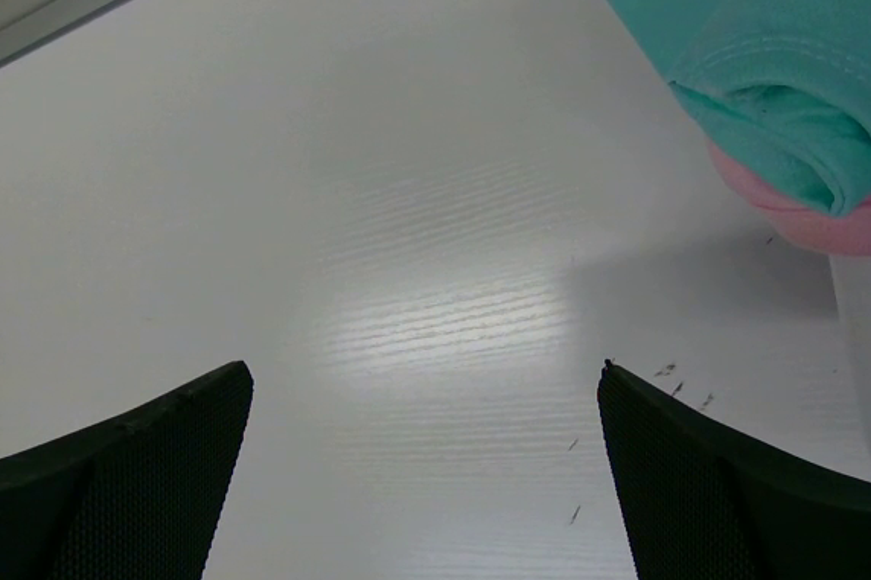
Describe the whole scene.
A pale surface with a faint wood-like grain fills most of the view, with a bright reflection near the middle and several small dark marks on the right. Folded teal and pink cloth sits in the upper right corner. Two dark, textured gripper fingers come in from the lower left and lower right, with nothing held between them.
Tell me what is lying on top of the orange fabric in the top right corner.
The lower fabric is pink; teal fabric is on it.
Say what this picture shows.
Two dark gripper fingers reach over a pale, glossy surface with folded teal and pink fabric in the upper right corner.
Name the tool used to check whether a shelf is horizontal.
A spirit level
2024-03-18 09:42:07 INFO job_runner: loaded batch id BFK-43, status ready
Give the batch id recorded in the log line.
BFK-43
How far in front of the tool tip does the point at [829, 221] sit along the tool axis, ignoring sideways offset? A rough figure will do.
Around 4 cm.
